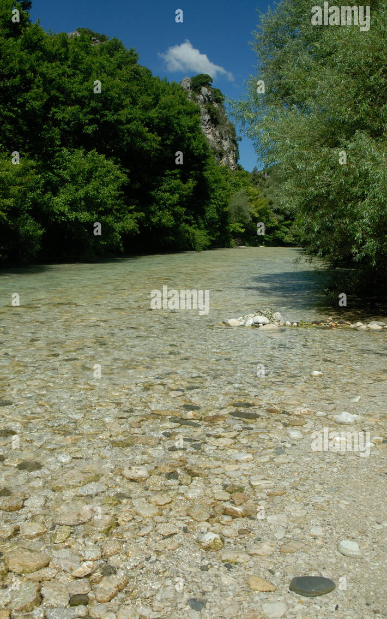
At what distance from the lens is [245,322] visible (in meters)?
10.5

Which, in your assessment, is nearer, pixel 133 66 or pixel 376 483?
pixel 376 483

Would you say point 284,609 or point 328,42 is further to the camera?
point 328,42

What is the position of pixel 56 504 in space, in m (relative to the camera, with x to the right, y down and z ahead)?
(-0.92, 1.31, 3.40)

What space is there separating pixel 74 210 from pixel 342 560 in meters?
27.2

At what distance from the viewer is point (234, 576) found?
270 centimetres

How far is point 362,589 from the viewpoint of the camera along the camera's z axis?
102 inches

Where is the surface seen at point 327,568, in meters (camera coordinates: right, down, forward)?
(0.72, 1.39, 2.76)

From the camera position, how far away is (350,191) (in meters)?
10.5

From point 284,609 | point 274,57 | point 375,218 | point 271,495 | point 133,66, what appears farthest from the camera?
point 133,66

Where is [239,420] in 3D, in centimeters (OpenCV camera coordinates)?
(45, 108, 499)

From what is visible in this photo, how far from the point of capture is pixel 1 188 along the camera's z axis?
65.6 ft

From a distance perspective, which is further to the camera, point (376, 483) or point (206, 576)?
point (376, 483)

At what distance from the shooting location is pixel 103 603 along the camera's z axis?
249 centimetres

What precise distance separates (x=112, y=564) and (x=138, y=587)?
0.24 metres

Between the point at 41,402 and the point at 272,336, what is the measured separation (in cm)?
496

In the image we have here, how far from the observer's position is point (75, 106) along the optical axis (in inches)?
1224

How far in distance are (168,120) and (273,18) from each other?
21.5 metres

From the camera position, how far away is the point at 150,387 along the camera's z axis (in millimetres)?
6010

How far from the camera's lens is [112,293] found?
15681mm

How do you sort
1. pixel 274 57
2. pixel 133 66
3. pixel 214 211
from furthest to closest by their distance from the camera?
pixel 214 211 → pixel 133 66 → pixel 274 57

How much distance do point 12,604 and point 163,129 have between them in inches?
1706

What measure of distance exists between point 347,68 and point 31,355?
914 centimetres
